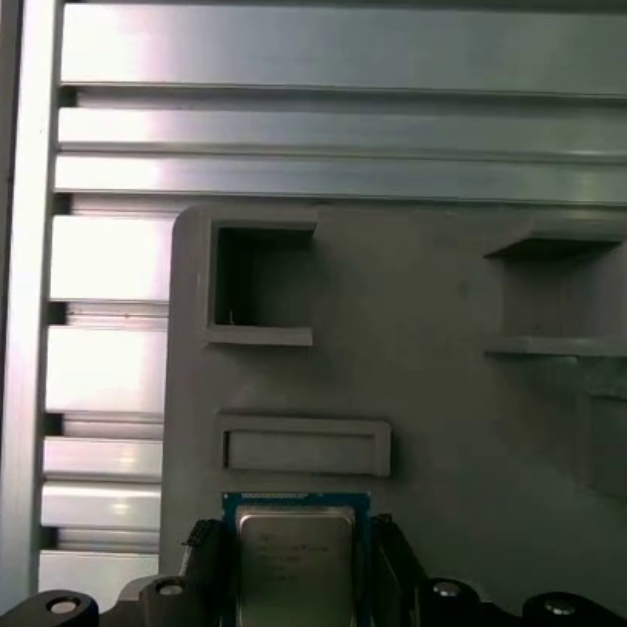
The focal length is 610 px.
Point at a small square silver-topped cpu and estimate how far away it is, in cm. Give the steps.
Location: (297, 549)
Endpoints: (241, 573), (353, 571)
Apparent span = sqrt((353 - 241)^2 + (573 - 571)^2) = 112 px
Physical span ≈ 2.7 cm
Depth = focal length * physical span / apparent span = 610 * 2.7 / 112 = 14.7 cm
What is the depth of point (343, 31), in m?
0.224
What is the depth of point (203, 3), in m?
0.227
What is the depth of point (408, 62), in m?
0.223
